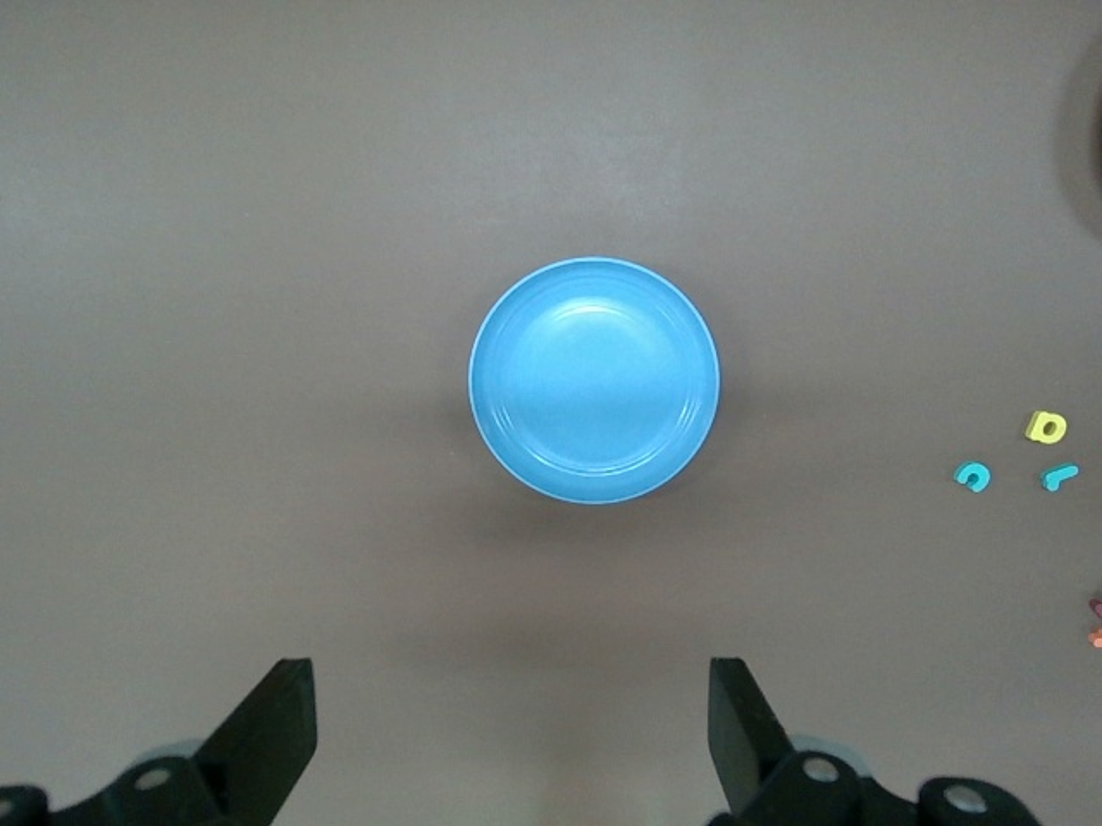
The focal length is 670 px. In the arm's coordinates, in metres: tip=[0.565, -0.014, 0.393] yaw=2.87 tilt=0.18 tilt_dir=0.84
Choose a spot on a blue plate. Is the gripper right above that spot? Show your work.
Blue plate: pixel (594, 365)
Going straight down, the gripper lands at: (581, 376)
Offset right in the picture ≈ 0.010 m
Offset up in the picture ≈ 0.008 m
Picture right, in the arm's axes = (cos(yaw), sin(yaw)) = (cos(2.87), sin(2.87)) = (-0.963, 0.268)
Picture up, in the arm's axes = (-sin(yaw), cos(yaw)) = (-0.268, -0.963)
Move = offset right × picture right + offset up × picture up = 0.010 × (-0.963, 0.268) + 0.008 × (-0.268, -0.963) = (-0.012, -0.005) m
Target = tip + move = (0.565, -0.014) + (-0.012, -0.005) = (0.553, -0.019) m
Distance to move = √((-0.012)² + (-0.005)²) = 0.013 m
Lined up (within 0.02 m)? 0.013 < 0.02, so yes
